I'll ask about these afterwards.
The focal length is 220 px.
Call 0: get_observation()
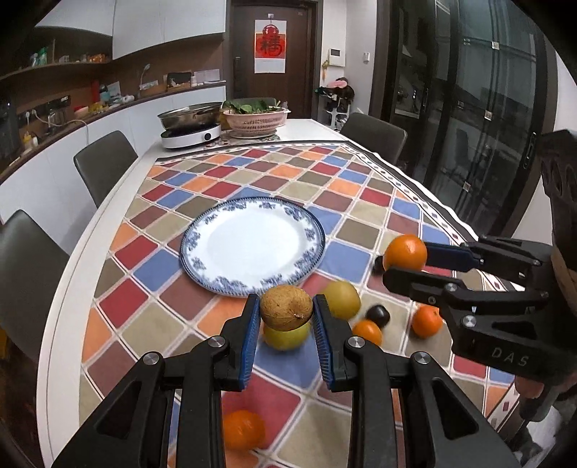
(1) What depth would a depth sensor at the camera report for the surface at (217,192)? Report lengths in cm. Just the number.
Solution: 45.2
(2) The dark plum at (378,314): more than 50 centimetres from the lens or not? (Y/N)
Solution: N
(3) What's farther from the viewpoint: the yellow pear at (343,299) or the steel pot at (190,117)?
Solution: steel pot
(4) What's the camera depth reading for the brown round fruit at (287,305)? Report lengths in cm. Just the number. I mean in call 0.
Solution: 10.4
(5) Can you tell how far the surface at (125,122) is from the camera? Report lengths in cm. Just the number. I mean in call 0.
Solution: 122.3
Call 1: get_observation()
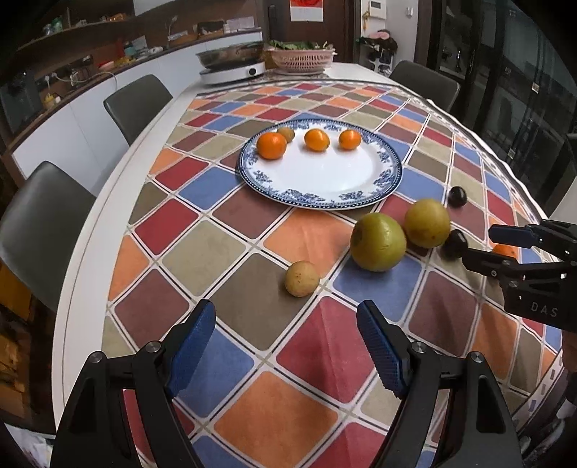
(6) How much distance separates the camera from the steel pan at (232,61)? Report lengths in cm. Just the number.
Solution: 54.4
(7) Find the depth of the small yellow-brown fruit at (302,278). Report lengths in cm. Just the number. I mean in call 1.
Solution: 16.3
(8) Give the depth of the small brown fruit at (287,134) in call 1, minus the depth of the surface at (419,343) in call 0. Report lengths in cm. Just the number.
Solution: 8.4
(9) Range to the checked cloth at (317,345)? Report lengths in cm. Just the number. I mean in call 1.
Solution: 15.3
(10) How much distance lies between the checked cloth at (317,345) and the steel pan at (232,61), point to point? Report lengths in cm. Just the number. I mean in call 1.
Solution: 82.4
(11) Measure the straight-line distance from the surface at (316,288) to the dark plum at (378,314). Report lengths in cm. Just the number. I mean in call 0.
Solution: 8.5
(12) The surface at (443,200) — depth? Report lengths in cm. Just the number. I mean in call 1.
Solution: 23.2
